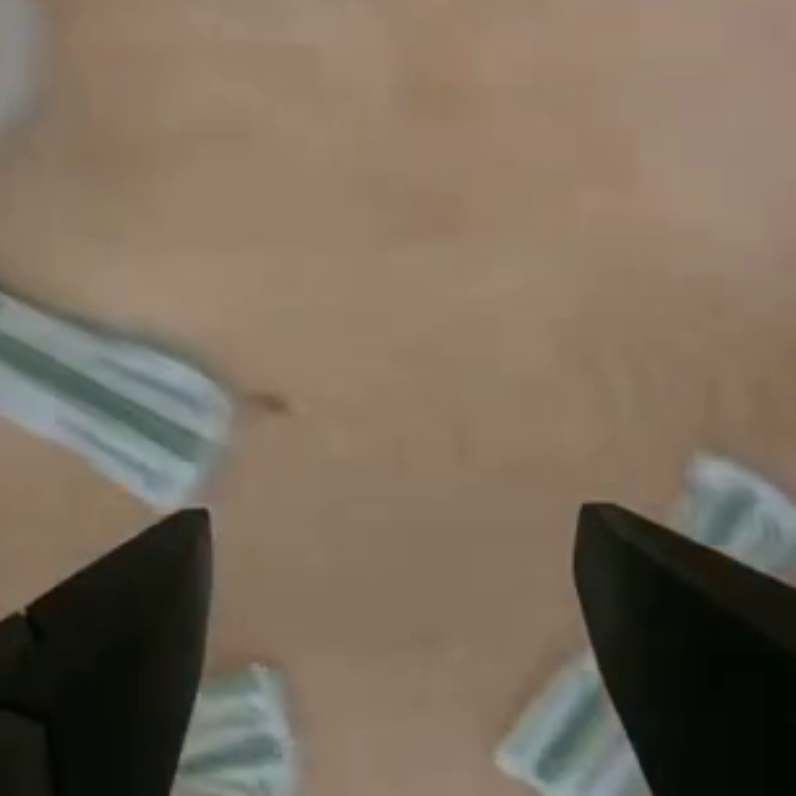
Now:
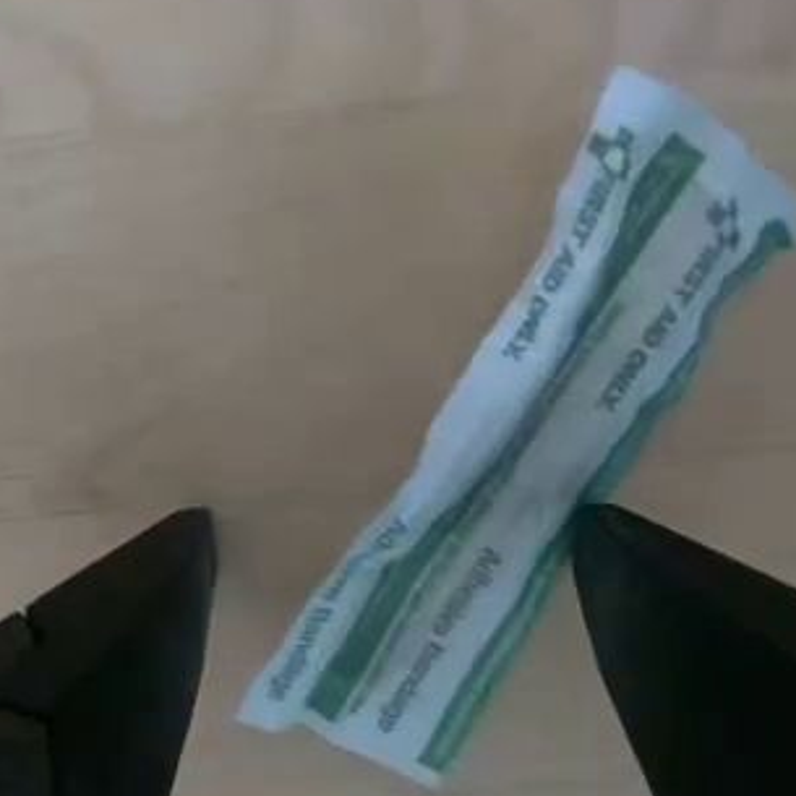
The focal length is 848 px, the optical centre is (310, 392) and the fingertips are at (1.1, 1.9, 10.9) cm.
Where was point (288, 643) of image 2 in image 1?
[518, 727]
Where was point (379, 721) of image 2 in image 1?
[576, 791]
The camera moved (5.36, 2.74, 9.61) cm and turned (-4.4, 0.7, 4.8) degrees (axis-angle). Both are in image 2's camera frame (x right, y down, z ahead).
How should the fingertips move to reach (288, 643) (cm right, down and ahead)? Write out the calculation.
Same point in image 1: (518, 727)
Lens distortion: small
Without the rotation = (518, 727) rotated by (4.4, -0.7, -4.8) degrees = (526, 636)
Parallax in x = 526 - 288 = 238 px
Pixels from centre = 526 - 310 = 216 px
Depth = (focal length × move right - pixels from centre × move ahead) / parallax = (848 × 5.36 - 216 × 9.61) / 238 = (4545.28 - 2075.76) / 238 = 2469.52 / 238 = 10.4 cm
Right of the camera = (x - centre x) × depth / focal length = (288 - 310) × 10.4 / 848 = -0.3 cm
Down from the camera = (y - centre y) × depth / focal length = (643 - 392) × 10.4 / 848 = 3.1 cm
From the fingertips = (right, down, depth) - fingertips = (-0.3, 3.1, 10.4) - (1.1, 1.9, 10.9) = (-1.4, 1.2, -0.5) cm
Is that point where the fingertips would close? yes
